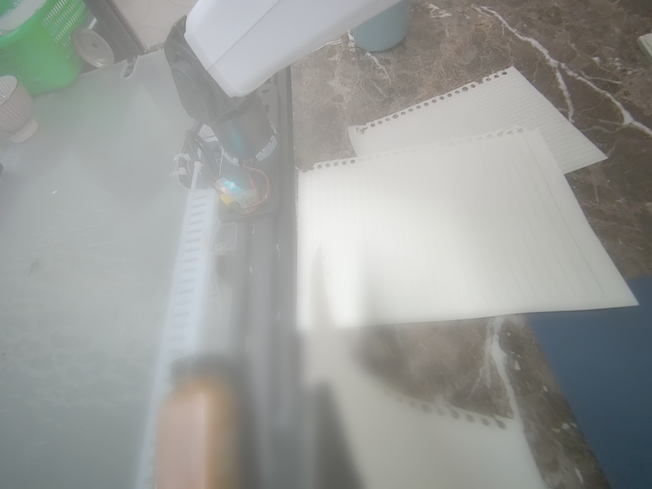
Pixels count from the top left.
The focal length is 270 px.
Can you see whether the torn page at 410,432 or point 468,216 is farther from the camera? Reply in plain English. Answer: Point 468,216 is deeper.
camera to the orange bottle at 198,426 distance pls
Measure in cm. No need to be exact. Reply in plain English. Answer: Roughly 17 centimetres from the viewpoint.
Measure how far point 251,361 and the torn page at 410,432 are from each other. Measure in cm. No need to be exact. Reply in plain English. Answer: Best guess: 13 centimetres.
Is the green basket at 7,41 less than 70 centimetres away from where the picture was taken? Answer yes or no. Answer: yes
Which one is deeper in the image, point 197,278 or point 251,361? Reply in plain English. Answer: I think point 197,278.
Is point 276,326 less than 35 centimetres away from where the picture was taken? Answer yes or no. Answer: yes
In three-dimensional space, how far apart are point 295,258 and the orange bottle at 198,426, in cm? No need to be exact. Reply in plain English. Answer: Looks like 15 centimetres.
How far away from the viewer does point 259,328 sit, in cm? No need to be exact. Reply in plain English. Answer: 24 centimetres from the camera.
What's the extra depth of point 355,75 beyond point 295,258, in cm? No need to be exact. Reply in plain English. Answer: Around 10 centimetres, I think.
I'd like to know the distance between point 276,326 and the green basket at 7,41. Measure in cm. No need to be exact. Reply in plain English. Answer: Around 57 centimetres.
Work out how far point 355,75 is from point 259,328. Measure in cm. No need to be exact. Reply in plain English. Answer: Straight line: 33 centimetres.
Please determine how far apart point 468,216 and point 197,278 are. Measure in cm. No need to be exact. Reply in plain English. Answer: Just about 27 centimetres.
